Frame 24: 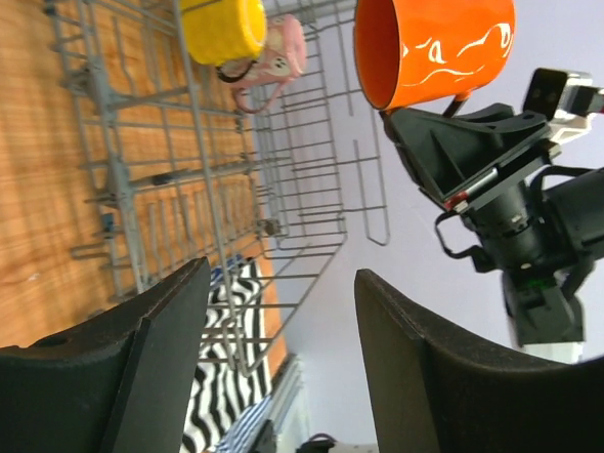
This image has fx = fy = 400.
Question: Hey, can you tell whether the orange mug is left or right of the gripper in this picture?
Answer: right

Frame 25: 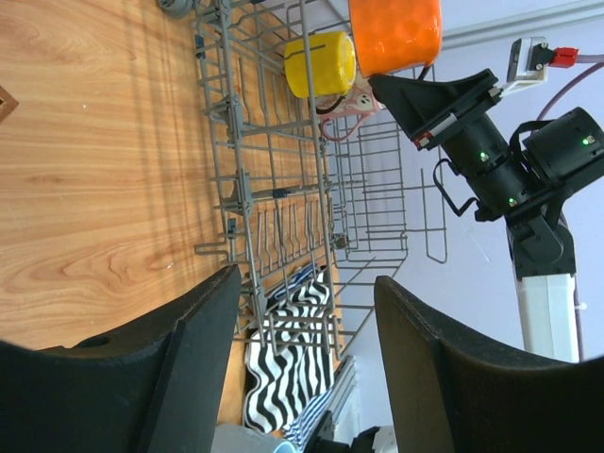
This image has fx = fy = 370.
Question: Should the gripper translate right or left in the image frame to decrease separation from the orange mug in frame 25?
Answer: right

